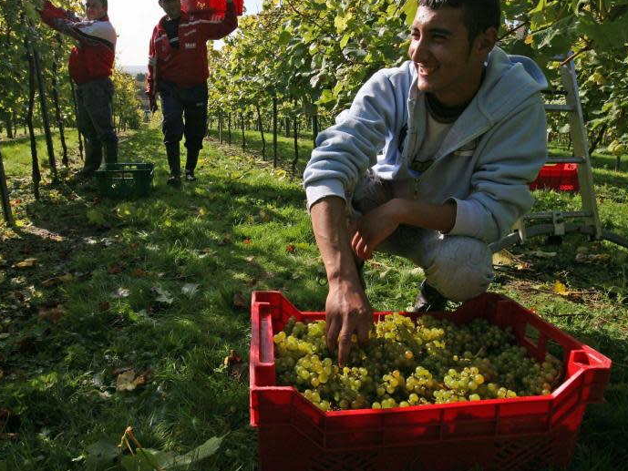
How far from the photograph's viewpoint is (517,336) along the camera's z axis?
200 cm

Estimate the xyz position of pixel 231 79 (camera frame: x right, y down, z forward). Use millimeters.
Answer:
(-2075, -3891, 11125)

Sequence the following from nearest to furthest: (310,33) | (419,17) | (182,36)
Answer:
1. (419,17)
2. (310,33)
3. (182,36)

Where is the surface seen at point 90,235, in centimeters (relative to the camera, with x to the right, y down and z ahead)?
(-202, 0, 403)

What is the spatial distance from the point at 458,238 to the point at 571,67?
2850 mm

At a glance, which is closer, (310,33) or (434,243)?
(434,243)

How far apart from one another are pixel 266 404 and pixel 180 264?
92.6 inches

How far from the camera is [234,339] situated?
2.39 meters

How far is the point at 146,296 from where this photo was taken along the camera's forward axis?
109 inches

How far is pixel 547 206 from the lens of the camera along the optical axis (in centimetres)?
546

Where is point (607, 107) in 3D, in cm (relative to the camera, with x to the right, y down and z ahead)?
(449, -196, 703)

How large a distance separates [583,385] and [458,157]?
3.55 ft

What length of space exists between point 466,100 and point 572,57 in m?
1.21

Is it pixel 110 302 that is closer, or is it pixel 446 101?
pixel 446 101

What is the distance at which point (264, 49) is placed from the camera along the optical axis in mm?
7175

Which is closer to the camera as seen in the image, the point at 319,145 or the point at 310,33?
the point at 319,145

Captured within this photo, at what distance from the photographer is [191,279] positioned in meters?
3.14

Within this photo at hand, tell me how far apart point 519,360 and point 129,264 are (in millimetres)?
2663

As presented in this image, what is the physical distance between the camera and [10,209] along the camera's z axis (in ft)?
13.5

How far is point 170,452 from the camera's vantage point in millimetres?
1513

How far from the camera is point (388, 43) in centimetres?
372

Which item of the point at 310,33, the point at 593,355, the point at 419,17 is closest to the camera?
the point at 593,355

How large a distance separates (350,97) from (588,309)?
2.65 meters
